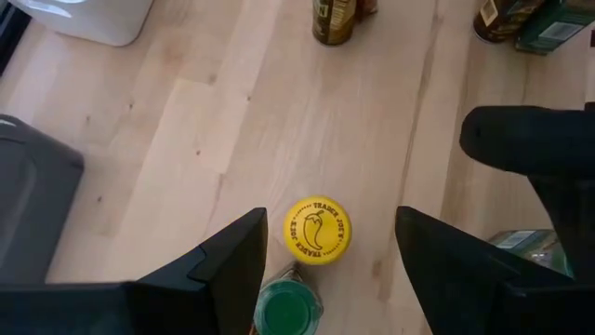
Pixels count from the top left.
[request] Could you estimate how far the yellow lid at <316, 231> is from the fingertips of the gripper?
[reply] About 10.4 cm
